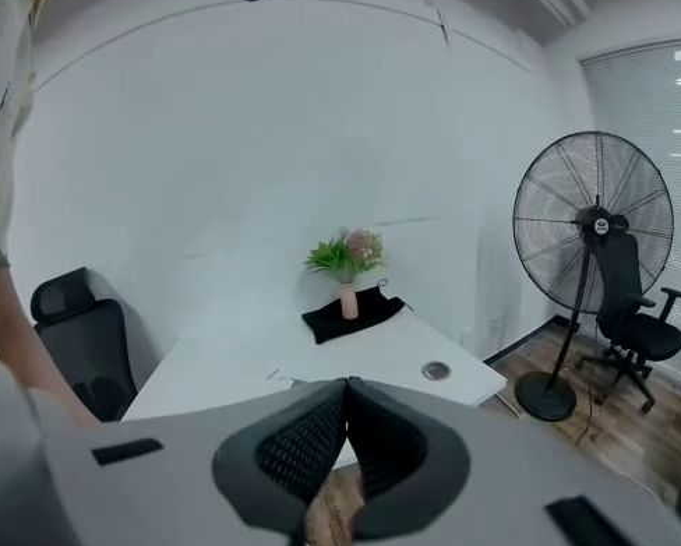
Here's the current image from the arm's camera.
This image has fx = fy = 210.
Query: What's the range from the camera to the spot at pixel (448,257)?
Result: 94.0cm
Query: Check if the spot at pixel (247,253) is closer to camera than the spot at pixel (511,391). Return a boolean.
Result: true
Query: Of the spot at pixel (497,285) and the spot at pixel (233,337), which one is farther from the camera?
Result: the spot at pixel (497,285)
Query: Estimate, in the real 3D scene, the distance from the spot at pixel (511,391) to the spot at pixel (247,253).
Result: 164.8cm
